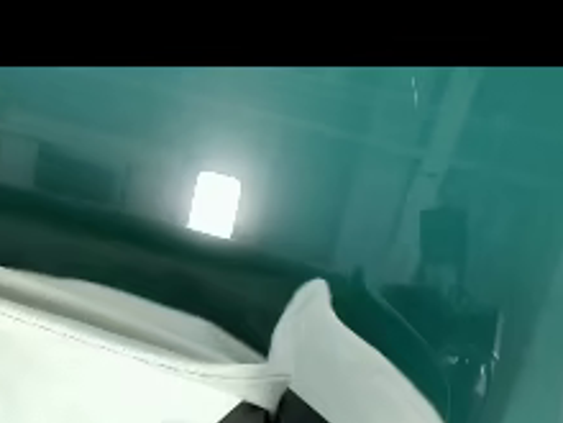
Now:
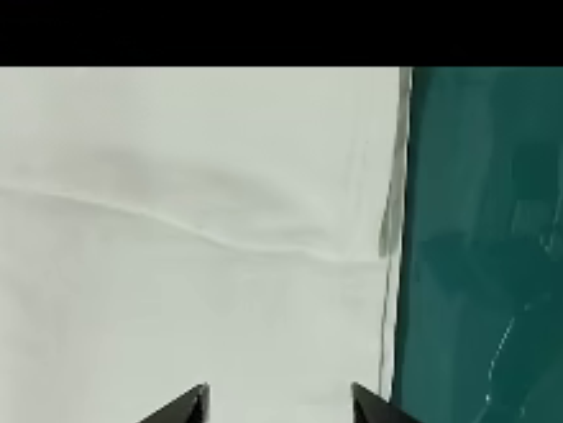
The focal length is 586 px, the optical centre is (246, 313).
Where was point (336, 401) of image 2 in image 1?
out of view
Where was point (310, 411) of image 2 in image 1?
out of view
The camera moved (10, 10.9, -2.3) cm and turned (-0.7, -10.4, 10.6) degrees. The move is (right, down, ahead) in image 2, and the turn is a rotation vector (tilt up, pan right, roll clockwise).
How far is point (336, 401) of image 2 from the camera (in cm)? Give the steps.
In image 1: out of view, so can't triangulate
Depth ≈ 36.3 cm
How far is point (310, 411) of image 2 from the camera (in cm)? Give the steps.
In image 1: out of view, so can't triangulate
Depth ≈ 37.0 cm
